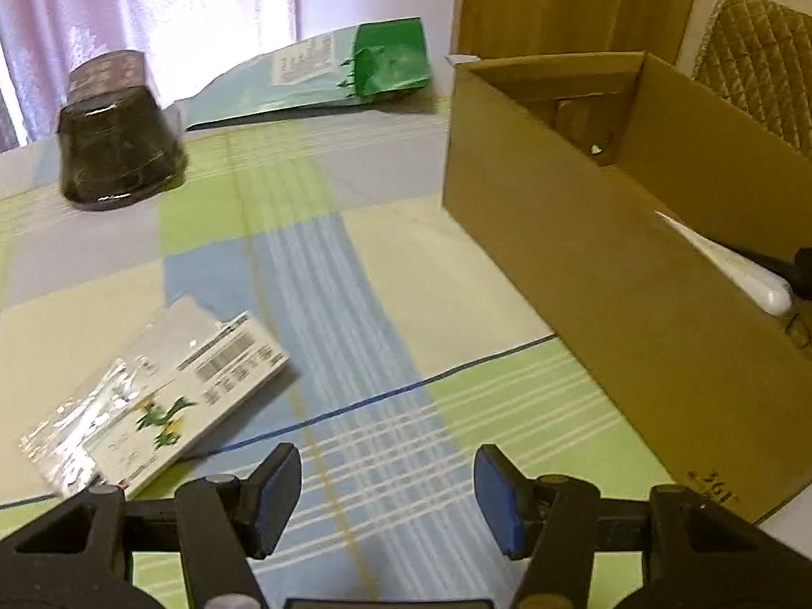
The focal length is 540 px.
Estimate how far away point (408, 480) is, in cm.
27.9
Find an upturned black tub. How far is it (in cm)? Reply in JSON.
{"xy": [123, 154], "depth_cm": 40.5}
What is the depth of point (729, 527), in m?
0.07
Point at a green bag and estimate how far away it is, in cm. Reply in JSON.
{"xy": [331, 75], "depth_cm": 51.3}
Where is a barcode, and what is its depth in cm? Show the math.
Pixel: (224, 356)
Edge pixels: (198, 377), (250, 336)
Size in pixels = sqrt((250 - 198)^2 + (377 - 336)^2) = 66 px
Actual size: about 3.7 cm
Distance from the camera = focal length * actual size / size in pixels = 540 * 3.7 / 66 = 30.3 cm
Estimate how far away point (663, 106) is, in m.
0.41
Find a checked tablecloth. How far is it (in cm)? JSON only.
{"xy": [374, 269], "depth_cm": 38.4}
